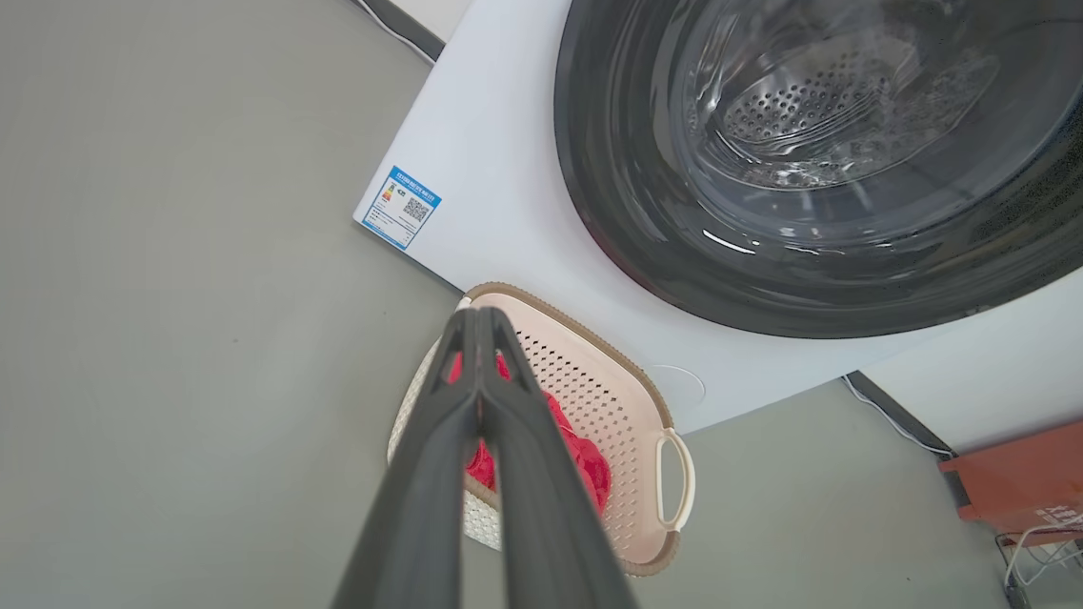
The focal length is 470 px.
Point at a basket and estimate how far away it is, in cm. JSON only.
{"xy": [607, 395], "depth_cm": 58.6}
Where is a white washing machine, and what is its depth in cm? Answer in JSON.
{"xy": [747, 140], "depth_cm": 46.6}
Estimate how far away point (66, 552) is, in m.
0.334
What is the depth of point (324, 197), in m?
0.648
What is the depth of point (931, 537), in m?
1.065
